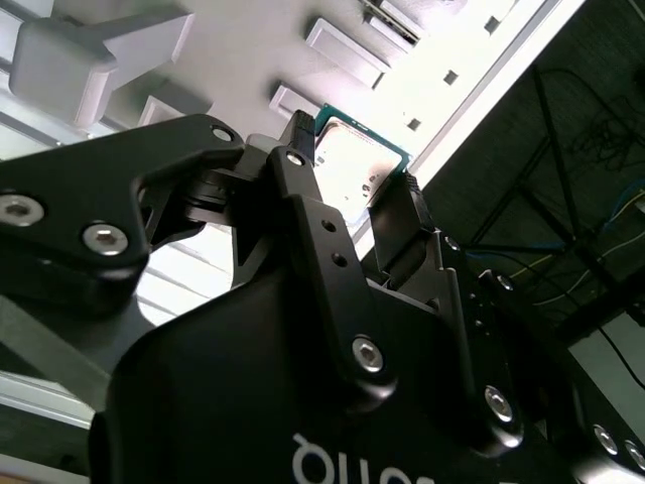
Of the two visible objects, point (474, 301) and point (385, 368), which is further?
point (474, 301)

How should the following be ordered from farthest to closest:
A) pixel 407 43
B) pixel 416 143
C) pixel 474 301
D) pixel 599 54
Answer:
1. pixel 599 54
2. pixel 416 143
3. pixel 407 43
4. pixel 474 301

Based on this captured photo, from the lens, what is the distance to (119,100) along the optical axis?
0.279m

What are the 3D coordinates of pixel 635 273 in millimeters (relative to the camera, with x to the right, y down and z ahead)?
(1118, 118, 1400)

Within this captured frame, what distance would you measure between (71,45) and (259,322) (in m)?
0.128

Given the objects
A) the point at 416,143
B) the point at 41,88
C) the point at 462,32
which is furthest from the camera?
the point at 416,143

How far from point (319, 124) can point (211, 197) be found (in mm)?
56

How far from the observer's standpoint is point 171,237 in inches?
4.03

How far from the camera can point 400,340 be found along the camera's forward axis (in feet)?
0.280

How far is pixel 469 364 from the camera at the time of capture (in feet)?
0.261

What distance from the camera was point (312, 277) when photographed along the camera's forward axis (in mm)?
77

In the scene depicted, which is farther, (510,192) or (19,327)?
(510,192)

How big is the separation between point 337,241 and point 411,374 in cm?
3.2

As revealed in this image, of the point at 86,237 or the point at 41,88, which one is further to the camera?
the point at 41,88

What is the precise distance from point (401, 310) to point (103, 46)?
143mm

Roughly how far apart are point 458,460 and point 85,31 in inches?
7.07

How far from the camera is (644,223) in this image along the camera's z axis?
4.339 feet

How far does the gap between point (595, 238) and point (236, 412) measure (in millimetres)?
1558

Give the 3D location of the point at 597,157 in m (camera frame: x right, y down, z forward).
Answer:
(0.845, -0.253, 1.206)

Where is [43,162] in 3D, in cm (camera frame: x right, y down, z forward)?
(-4.9, -1.4, 7.1)

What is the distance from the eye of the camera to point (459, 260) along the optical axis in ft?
0.386

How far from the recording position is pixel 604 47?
1043mm

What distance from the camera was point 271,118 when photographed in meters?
0.287
